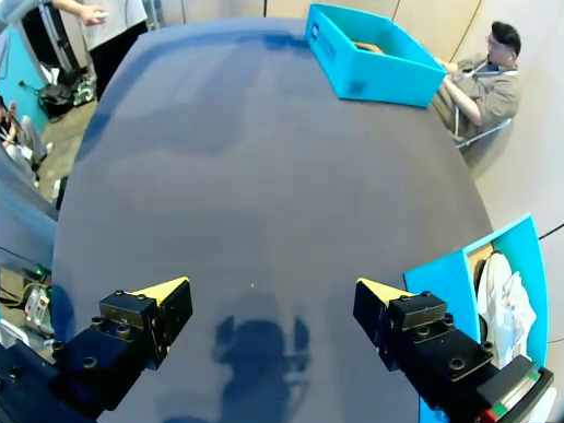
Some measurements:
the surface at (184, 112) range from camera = 43.3 cm
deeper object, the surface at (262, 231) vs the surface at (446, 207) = the surface at (446, 207)
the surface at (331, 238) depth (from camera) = 35.4 cm
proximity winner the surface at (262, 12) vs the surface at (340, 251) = the surface at (340, 251)
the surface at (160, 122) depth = 41.7 cm
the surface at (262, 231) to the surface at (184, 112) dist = 31.6 cm
